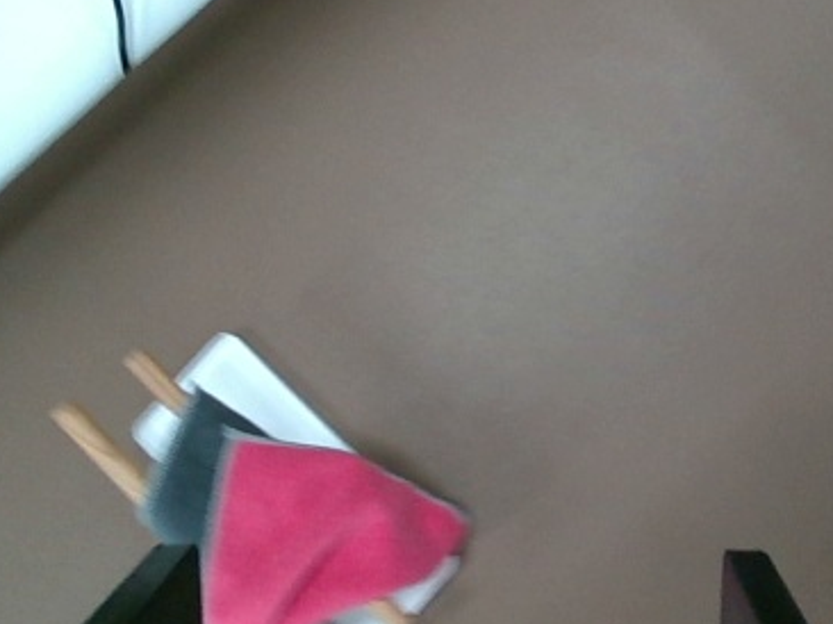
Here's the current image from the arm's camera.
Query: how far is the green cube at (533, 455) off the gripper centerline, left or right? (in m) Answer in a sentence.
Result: I can't answer that: there isn't a green cube in the photo.
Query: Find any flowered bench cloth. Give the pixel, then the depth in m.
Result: I can't see the flowered bench cloth here.
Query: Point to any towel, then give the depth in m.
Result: (297, 549), 0.517 m
